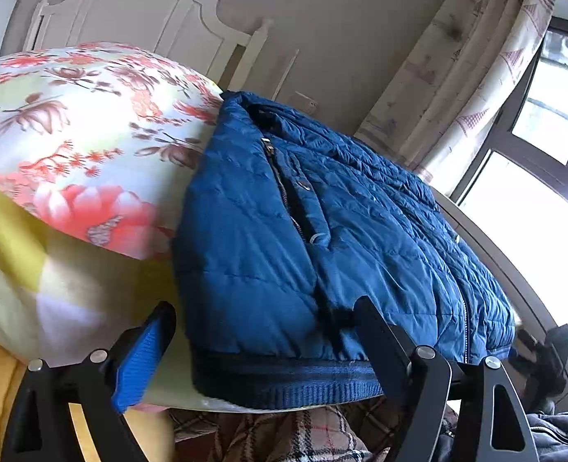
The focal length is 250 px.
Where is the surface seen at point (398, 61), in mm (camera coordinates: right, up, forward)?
(671, 975, 1113)

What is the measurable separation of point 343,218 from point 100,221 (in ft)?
0.505

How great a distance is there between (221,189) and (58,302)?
10.8 cm

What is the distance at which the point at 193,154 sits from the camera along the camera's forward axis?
198 mm

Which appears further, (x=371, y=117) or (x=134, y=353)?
(x=371, y=117)

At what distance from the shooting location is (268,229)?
0.126 meters

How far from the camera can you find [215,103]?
0.442 metres

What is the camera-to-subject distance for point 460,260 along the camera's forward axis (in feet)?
0.824

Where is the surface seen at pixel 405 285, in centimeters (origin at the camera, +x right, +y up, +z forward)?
(7.9, -3.5, 15.0)

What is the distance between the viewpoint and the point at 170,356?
0.101 meters

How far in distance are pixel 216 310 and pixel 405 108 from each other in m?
1.248

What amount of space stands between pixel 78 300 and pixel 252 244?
94 mm

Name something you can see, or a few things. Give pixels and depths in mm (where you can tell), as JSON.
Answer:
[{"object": "window", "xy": [557, 129]}, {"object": "curtain", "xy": [475, 67]}, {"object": "floral bedspread", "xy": [63, 129]}, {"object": "blue quilted jacket", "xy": [310, 232], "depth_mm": 148}, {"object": "dark jacket", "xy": [557, 429]}, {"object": "white headboard", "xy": [137, 17]}]

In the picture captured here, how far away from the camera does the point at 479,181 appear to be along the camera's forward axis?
0.996m

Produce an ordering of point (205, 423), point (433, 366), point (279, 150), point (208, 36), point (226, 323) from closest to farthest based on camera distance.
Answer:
point (433, 366) < point (226, 323) < point (279, 150) < point (205, 423) < point (208, 36)

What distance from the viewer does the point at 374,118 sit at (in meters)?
1.067

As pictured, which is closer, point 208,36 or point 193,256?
point 193,256

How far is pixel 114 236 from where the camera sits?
0.314ft
